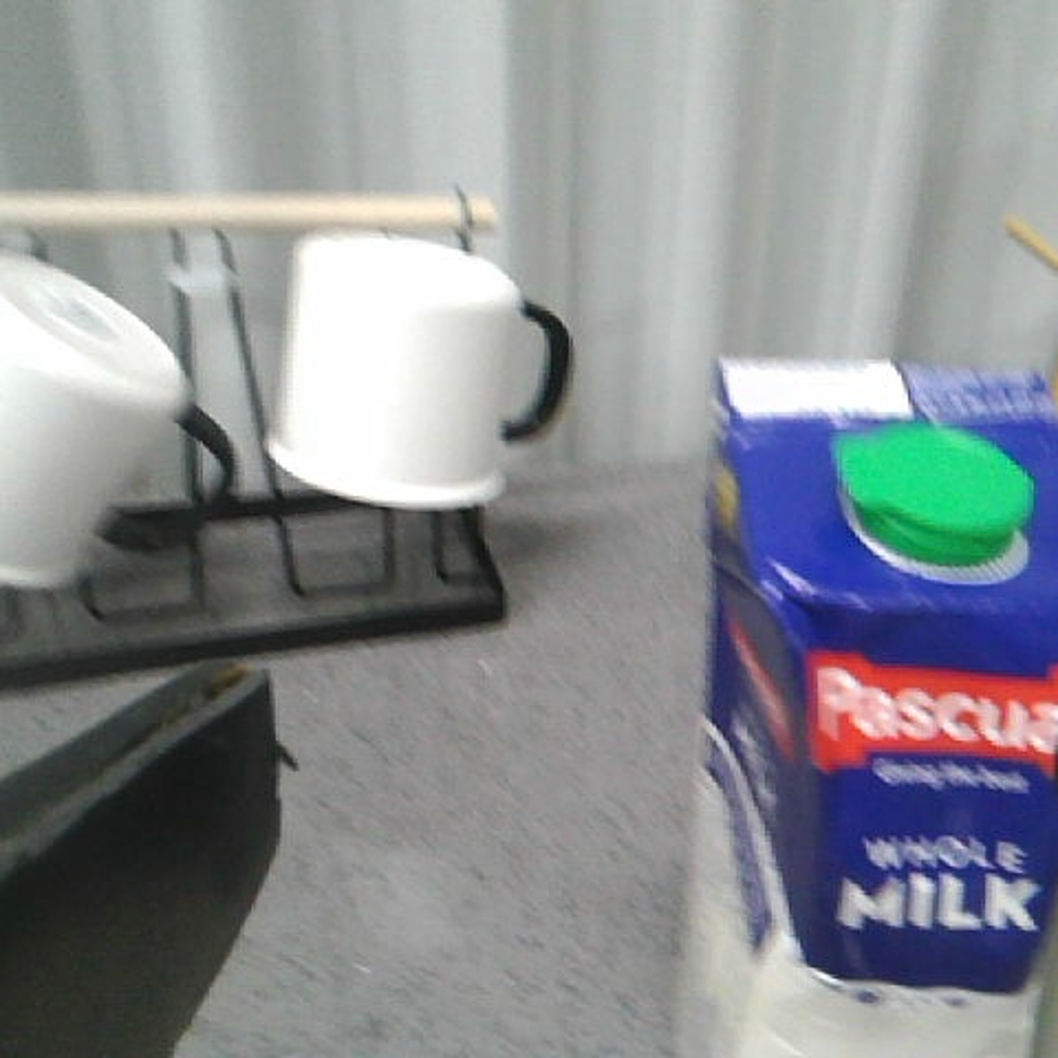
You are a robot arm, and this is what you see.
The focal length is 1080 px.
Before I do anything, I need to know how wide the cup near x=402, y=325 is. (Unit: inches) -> 5 inches
